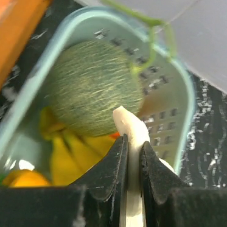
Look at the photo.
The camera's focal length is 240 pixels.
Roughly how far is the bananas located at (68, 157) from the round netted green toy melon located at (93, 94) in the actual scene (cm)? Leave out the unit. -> 11.7
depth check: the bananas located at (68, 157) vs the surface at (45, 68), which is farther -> bananas located at (68, 157)
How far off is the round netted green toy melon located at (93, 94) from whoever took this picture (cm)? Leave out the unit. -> 25.5
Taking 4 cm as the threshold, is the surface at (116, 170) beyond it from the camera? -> Yes
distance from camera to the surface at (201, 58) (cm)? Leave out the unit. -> 56.5
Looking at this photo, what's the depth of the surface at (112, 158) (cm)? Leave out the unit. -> 10.6
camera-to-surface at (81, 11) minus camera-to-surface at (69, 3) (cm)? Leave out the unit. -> -20.2
